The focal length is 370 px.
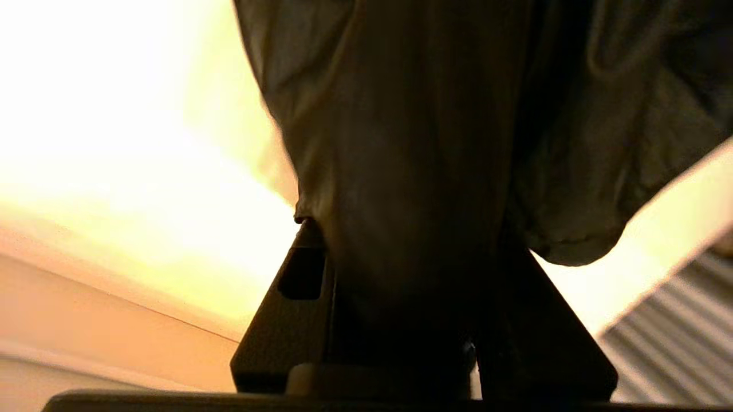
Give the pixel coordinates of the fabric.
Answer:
[413,142]

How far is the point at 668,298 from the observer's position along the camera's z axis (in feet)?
1.836
